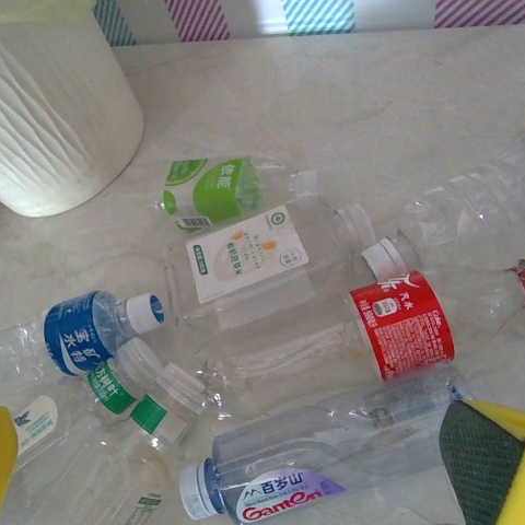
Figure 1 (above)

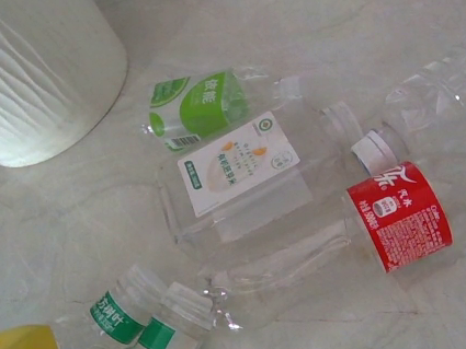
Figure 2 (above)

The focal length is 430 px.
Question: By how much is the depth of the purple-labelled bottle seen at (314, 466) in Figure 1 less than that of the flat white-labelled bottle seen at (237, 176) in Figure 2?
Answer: 0.085 meters

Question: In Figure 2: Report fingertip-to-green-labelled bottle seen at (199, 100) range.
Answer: 0.306 meters

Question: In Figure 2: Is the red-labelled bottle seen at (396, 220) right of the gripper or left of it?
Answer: right

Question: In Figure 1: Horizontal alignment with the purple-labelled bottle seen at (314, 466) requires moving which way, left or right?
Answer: right

